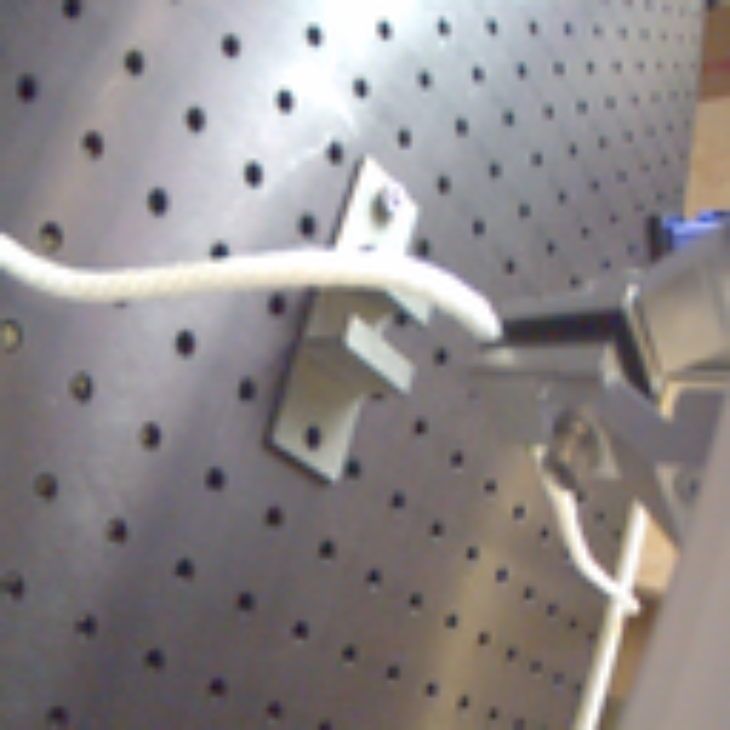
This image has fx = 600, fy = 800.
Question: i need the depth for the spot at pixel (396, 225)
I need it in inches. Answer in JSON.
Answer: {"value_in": 9.1}

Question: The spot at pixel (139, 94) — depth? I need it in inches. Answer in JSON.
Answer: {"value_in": 6.8}

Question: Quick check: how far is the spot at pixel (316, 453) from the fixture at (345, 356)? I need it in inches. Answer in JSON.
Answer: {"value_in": 1.2}

